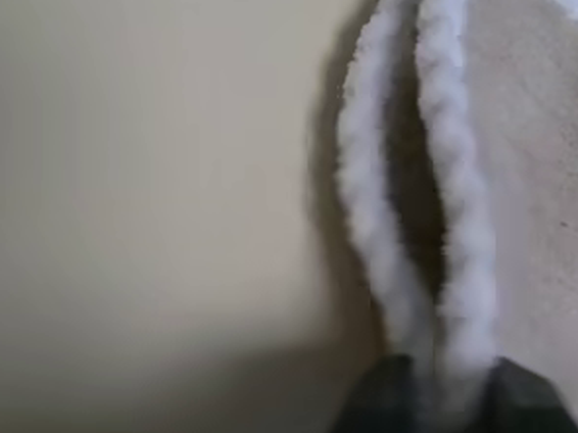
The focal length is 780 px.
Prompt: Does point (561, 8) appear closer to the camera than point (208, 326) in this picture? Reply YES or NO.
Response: NO.

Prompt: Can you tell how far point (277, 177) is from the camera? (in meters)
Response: ~0.154 m.

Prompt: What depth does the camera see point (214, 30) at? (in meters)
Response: ~0.148 m.

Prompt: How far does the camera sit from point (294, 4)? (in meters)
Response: ~0.157 m.

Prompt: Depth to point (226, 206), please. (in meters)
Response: ~0.147 m.

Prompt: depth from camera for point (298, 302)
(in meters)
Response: ~0.153 m.

